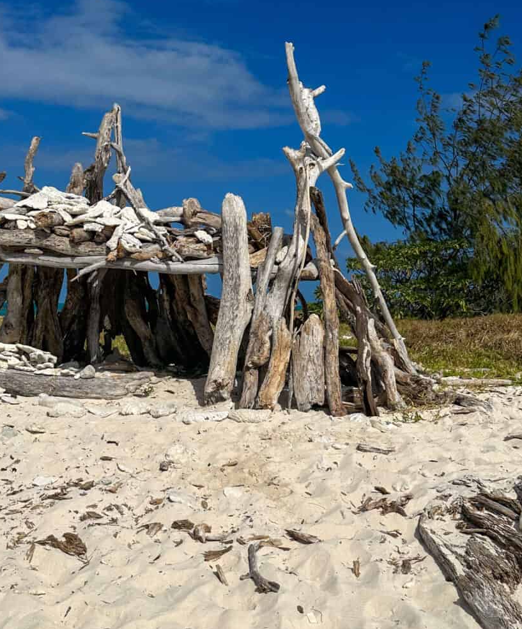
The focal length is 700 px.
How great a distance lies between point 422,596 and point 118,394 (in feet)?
16.2

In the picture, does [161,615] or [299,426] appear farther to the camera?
[299,426]

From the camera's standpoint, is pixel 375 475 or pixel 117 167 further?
pixel 117 167

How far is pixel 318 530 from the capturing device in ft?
17.0

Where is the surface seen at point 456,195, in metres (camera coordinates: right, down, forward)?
(5.90, -3.57, 21.81)

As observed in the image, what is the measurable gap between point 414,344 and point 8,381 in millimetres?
7507

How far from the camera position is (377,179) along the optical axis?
23533mm

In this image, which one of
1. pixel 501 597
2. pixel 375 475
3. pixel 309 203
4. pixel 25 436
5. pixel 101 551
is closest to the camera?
pixel 501 597

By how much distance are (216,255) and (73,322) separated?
9.67ft

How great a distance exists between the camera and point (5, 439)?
6.98 metres

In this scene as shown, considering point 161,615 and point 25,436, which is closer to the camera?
point 161,615

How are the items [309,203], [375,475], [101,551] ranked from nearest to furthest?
1. [101,551]
2. [375,475]
3. [309,203]

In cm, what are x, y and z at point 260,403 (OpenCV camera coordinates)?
(-1, 100, 781)

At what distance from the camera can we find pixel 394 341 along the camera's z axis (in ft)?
30.1

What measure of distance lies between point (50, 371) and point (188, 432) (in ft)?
9.81

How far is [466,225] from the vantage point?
71.7ft

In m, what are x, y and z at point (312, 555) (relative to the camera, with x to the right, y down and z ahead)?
(0.36, 1.68, 4.82)

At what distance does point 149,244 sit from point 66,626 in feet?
17.6

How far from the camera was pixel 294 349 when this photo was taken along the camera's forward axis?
26.5 feet

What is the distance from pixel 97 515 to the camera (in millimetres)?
5463

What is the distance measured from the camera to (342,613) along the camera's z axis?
4.23 meters

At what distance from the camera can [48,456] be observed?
6.57 meters

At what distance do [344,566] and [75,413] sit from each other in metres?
4.06
